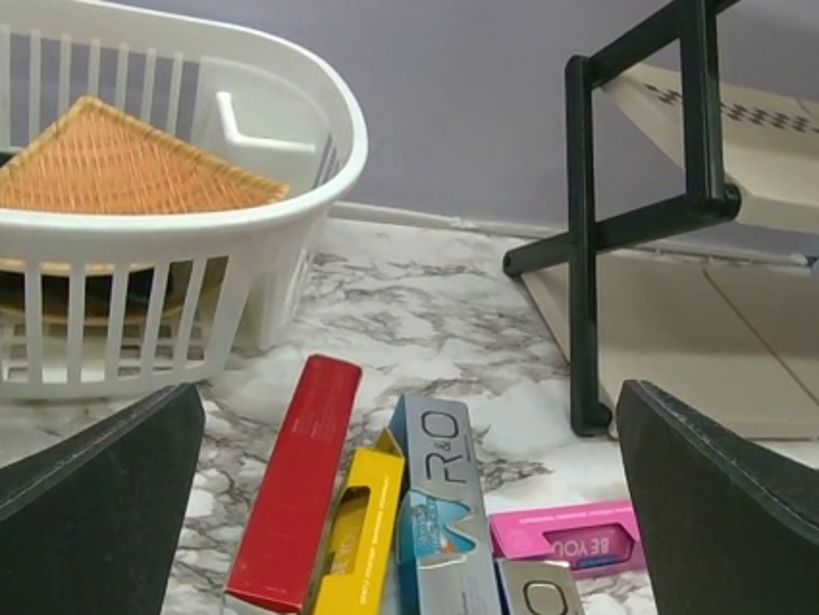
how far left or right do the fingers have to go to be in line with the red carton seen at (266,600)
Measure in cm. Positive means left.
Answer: +7.8
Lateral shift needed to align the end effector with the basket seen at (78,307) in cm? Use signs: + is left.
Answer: +19.5
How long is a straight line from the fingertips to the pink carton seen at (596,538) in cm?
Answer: 38.1
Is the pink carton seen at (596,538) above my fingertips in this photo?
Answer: no
